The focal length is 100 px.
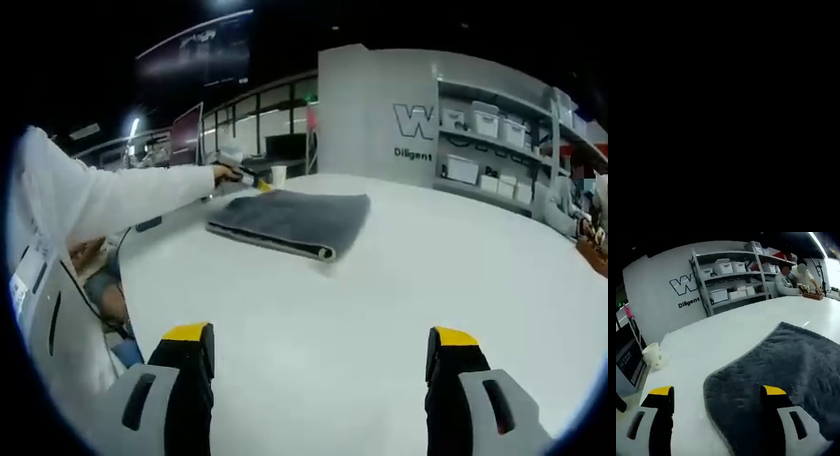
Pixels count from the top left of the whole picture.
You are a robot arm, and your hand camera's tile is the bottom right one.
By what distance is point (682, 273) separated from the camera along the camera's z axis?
1.71 m

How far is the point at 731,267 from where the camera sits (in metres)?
1.63

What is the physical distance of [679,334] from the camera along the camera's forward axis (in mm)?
569

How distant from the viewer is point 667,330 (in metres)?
2.02

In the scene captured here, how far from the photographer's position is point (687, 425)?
121 mm

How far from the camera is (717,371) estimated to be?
0.21 metres

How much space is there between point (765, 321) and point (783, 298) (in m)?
0.79

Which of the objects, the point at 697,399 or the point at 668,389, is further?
the point at 697,399

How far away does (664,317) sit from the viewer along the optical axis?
1.88 meters

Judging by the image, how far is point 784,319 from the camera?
16.62 inches

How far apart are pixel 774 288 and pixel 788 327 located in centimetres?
147.6

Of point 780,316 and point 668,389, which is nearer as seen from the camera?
point 668,389

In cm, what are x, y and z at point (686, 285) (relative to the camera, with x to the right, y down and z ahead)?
(-93.8, -137.7, 187.7)

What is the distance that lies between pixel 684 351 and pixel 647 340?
2.21 meters

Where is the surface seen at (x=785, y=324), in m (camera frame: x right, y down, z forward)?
(0.207, -0.069, 0.303)

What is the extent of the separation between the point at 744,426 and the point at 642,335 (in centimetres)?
252.0
